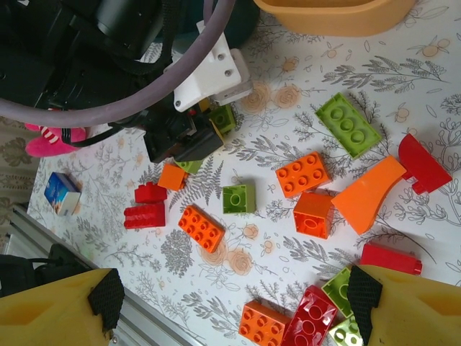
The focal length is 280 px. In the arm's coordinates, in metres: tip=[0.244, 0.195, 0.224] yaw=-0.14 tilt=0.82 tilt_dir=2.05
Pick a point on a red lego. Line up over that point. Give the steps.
Red lego: pixel (421, 166)
Where the gripper would land: (350, 244)
Error right in the image ≈ 0.065 m
Error up in the image ≈ 0.063 m
Image right, in the arm's axes = (cos(yaw), sin(yaw)) = (cos(-0.14), sin(-0.14)) = (0.990, -0.140)
Image up, in the arm's axes = (-sin(yaw), cos(yaw)) = (0.140, 0.990)
Move = error right · image right + error up · image up = 0.065 · (0.990, -0.140) + 0.063 · (0.140, 0.990) = (0.073, 0.053) m
Target = tip + move = (0.244, 0.195) + (0.073, 0.053) = (0.317, 0.248) m
Distance to move = √(0.073² + 0.053²) = 0.090 m
Lined up already (within 0.02 m)? 0.090 ≥ 0.02, so no
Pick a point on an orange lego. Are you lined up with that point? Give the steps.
Orange lego: pixel (359, 202)
Where the gripper would land: (350, 244)
Error right in the image ≈ 0.016 m
Error up in the image ≈ 0.038 m
Image right, in the arm's axes = (cos(yaw), sin(yaw)) = (cos(-0.14), sin(-0.14)) = (0.990, -0.140)
Image up, in the arm's axes = (-sin(yaw), cos(yaw)) = (0.140, 0.990)
Move = error right · image right + error up · image up = 0.016 · (0.990, -0.140) + 0.038 · (0.140, 0.990) = (0.021, 0.035) m
Target = tip + move = (0.244, 0.195) + (0.021, 0.035) = (0.265, 0.230) m
Distance to move = √(0.021² + 0.035²) = 0.041 m
Lined up (within 0.02 m)? 0.041 ≥ 0.02, so no
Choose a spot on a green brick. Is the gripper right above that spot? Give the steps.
Green brick: pixel (338, 115)
Where the gripper would land: (350, 244)
Error right in the image ≈ 0.003 m
Error up in the image ≈ 0.128 m
Image right, in the arm's axes = (cos(yaw), sin(yaw)) = (cos(-0.14), sin(-0.14)) = (0.990, -0.140)
Image up, in the arm's axes = (-sin(yaw), cos(yaw)) = (0.140, 0.990)
Move = error right · image right + error up · image up = 0.003 · (0.990, -0.140) + 0.128 · (0.140, 0.990) = (0.021, 0.126) m
Target = tip + move = (0.244, 0.195) + (0.021, 0.126) = (0.265, 0.321) m
Distance to move = √(0.021² + 0.126²) = 0.128 m
Lined up (within 0.02 m)? 0.128 ≥ 0.02, so no
